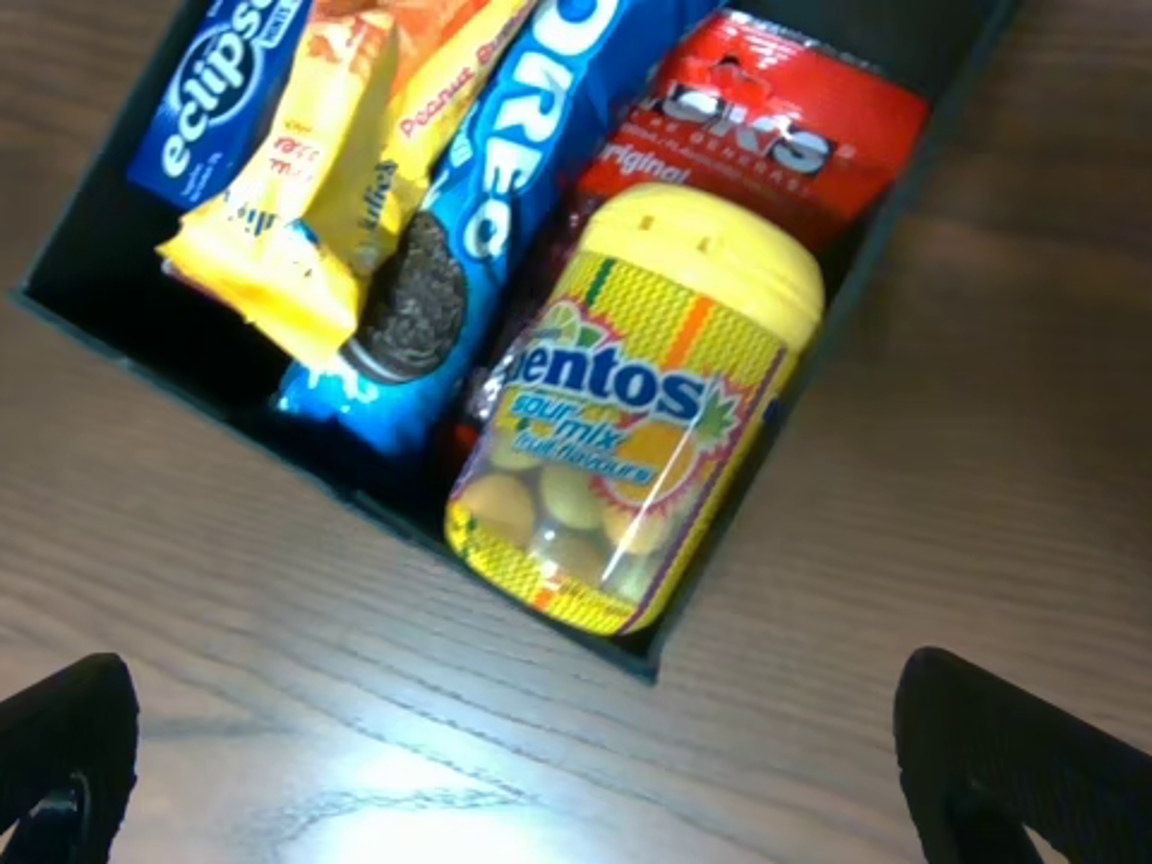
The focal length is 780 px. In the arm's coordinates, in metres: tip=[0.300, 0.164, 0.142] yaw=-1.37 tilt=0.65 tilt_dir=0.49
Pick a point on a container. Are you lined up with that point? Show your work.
Container: pixel (97, 289)
Going straight down, the gripper lands at: (609, 633)
Offset right in the picture ≈ -0.144 m
Offset up in the picture ≈ 0.099 m
Picture right, in the arm's axes = (cos(yaw), sin(yaw)) = (cos(-1.37), sin(-1.37)) = (0.199, -0.980)
Picture up, in the arm's axes = (-sin(yaw), cos(yaw)) = (0.980, 0.199)
Move = offset right × picture right + offset up × picture up = -0.144 × (0.199, -0.980) + 0.099 × (0.980, 0.199) = (0.068, 0.161) m
Goal = tip + move = (0.300, 0.164) + (0.068, 0.161) = (0.368, 0.325) m
Length of the move = √(0.068² + 0.161²) = 0.175 m
Lined up (within 0.02 m)? 0.175 ≥ 0.02, so no
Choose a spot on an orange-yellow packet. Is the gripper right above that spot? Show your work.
Orange-yellow packet: pixel (279, 248)
Going straight down, the gripper lands at: (609, 633)
Offset right in the picture ≈ -0.071 m
Offset up in the picture ≈ 0.094 m
Picture right, in the arm's axes = (cos(yaw), sin(yaw)) = (cos(-1.37), sin(-1.37)) = (0.199, -0.980)
Picture up, in the arm's axes = (-sin(yaw), cos(yaw)) = (0.980, 0.199)
Move = offset right × picture right + offset up × picture up = -0.071 × (0.199, -0.980) + 0.094 × (0.980, 0.199) = (0.078, 0.088) m
Goal = tip + move = (0.300, 0.164) + (0.078, 0.088) = (0.378, 0.252) m
Length of the move = √(0.078² + 0.088²) = 0.118 m
Lined up (within 0.02 m)? 0.118 ≥ 0.02, so no
